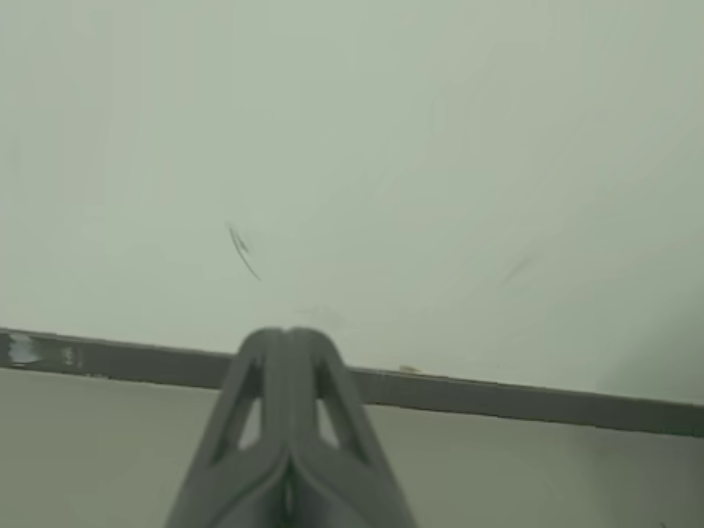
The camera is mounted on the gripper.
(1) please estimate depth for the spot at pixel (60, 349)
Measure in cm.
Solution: Estimated at 70.3 cm.
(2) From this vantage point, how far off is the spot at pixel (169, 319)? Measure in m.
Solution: 0.700 m or so.
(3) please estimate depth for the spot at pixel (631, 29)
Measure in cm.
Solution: Around 56.6 cm.
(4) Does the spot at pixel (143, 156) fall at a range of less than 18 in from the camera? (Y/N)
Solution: N
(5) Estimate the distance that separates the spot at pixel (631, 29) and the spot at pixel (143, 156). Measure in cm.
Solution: I'd say 38.8 cm.
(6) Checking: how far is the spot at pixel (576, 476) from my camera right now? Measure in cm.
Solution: It's 75.5 cm away.
